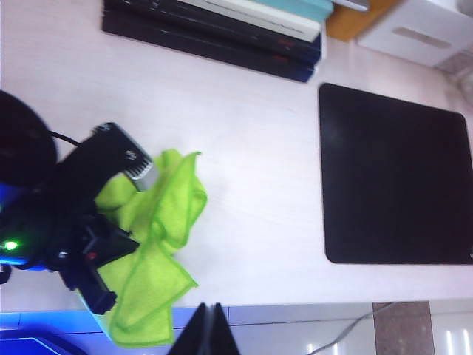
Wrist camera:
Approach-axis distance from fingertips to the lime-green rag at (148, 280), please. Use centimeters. 16.8 centimeters more.
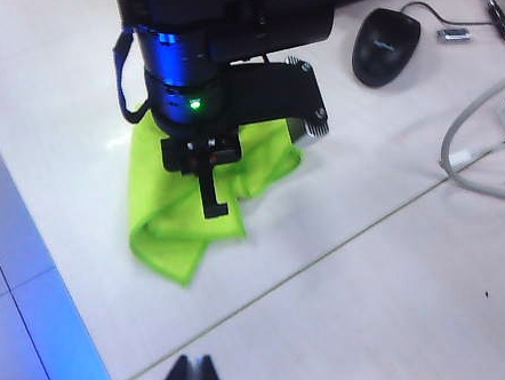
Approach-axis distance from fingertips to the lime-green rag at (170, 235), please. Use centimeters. 26.9 centimeters more.
